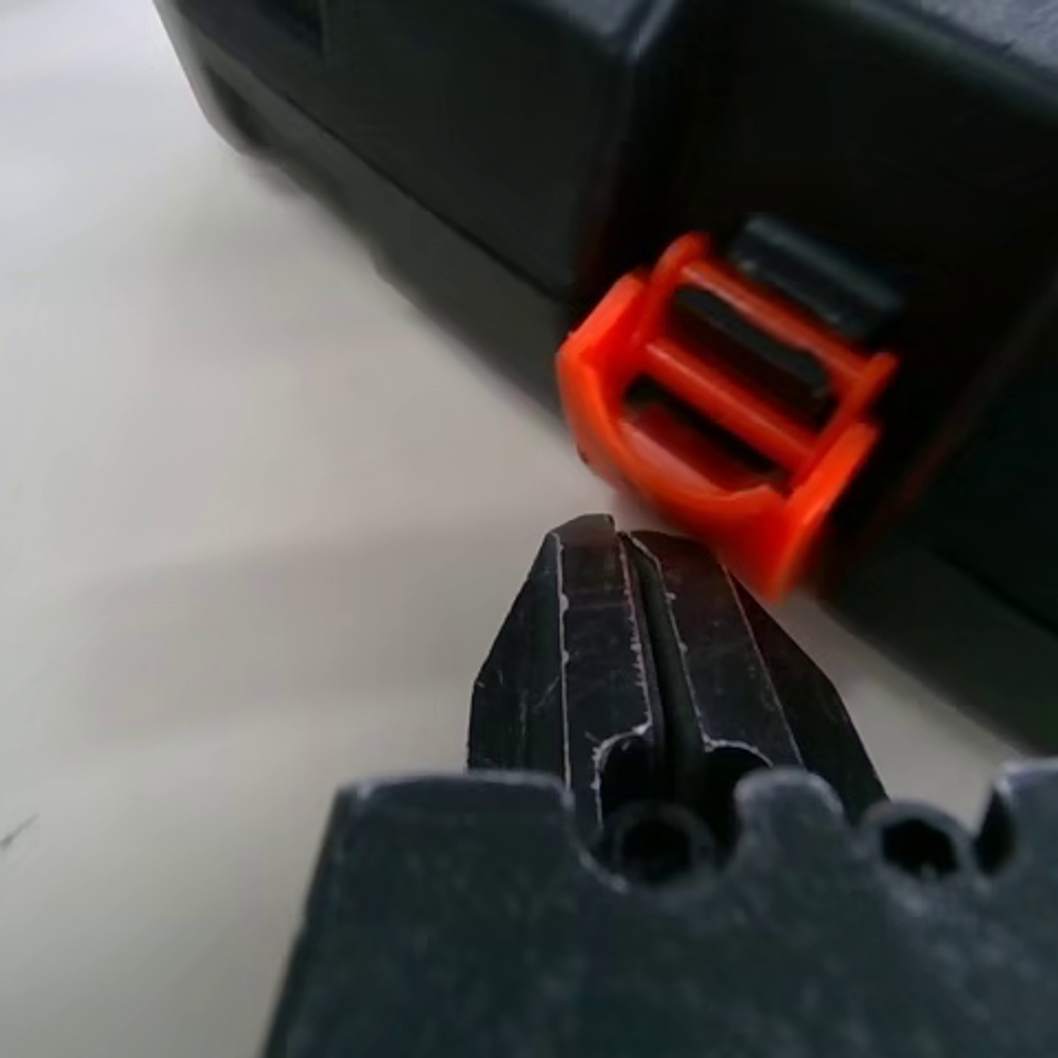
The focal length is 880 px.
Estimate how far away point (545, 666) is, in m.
0.070
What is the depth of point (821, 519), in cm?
8.1
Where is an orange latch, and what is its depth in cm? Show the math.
Location: (673, 417)
Edges: (585, 320), (845, 486)
Size in the image = √((845 − 585)² + (486 − 320)²) = 308 px
Actual size ≈ 2.9 cm
Distance from the camera = focal length × actual size / size in the image = 880 × 2.9 / 308 = 8.3 cm
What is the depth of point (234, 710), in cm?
9.9
